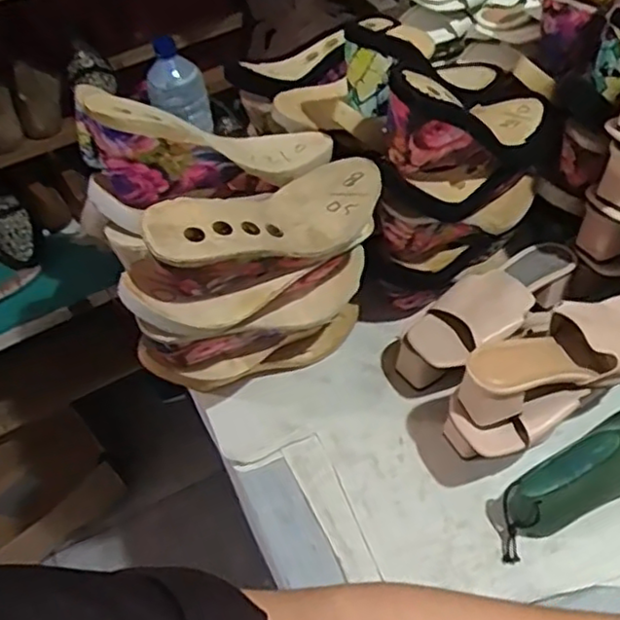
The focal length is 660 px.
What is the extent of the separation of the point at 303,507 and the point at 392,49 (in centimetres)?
45.7

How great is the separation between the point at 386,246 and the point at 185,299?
0.239 metres

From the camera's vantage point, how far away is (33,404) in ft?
4.632

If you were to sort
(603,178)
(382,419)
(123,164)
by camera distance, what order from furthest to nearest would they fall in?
(382,419) > (603,178) > (123,164)

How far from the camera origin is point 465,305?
0.730 meters

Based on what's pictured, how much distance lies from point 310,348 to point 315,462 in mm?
133

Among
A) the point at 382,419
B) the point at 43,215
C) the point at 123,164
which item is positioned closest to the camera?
the point at 123,164

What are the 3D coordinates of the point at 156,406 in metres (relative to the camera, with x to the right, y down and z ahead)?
(-0.346, 0.216, 1.534)

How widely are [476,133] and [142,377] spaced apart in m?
1.085

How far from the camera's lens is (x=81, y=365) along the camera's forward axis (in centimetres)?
144.9

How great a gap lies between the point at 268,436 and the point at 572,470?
0.315 metres

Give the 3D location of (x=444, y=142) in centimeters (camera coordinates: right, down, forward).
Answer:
(12.5, -15.6, 60.3)

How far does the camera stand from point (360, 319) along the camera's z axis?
2.703 ft

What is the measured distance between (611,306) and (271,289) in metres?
0.354

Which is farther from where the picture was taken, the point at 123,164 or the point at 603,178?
the point at 603,178

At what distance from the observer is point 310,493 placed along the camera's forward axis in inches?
26.89

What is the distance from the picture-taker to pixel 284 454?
723mm

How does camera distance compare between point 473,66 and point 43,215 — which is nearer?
point 473,66

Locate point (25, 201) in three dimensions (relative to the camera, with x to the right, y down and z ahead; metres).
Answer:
(-0.468, -0.180, 1.112)

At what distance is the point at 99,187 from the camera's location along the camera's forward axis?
628mm

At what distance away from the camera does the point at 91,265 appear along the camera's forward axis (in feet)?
3.682

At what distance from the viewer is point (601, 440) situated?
2.005ft

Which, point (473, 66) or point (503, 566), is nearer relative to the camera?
point (503, 566)
